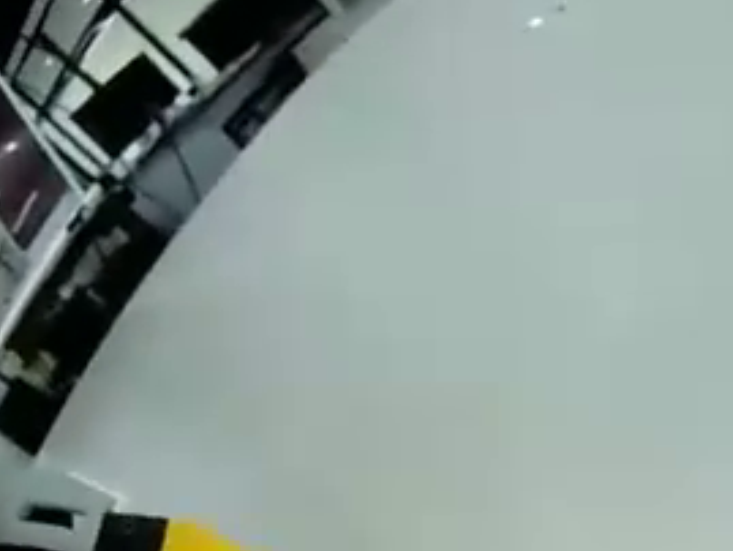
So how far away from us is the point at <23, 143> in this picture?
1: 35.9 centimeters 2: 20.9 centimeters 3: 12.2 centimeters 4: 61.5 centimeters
4
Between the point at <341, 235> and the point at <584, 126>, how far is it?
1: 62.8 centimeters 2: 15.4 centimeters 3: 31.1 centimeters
2
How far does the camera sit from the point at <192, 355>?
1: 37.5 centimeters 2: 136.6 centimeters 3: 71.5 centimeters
1
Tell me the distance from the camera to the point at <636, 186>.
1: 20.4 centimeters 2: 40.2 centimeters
1
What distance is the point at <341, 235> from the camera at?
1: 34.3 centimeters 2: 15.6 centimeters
1
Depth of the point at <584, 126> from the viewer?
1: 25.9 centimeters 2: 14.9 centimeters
1
